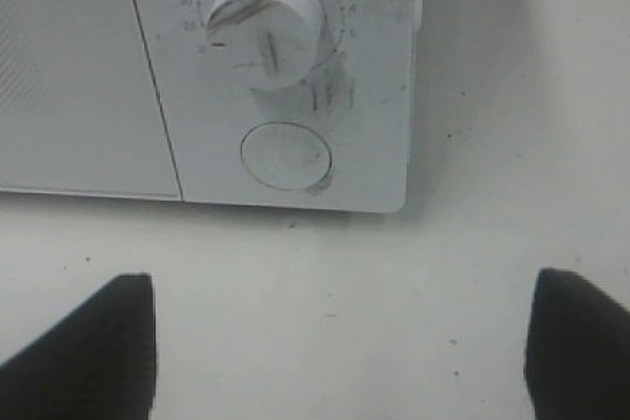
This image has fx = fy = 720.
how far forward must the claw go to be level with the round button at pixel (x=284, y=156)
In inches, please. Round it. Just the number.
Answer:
6
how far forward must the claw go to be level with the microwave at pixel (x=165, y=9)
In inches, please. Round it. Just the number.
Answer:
6
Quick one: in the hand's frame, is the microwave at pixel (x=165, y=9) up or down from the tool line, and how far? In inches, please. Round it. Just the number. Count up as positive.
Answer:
+1
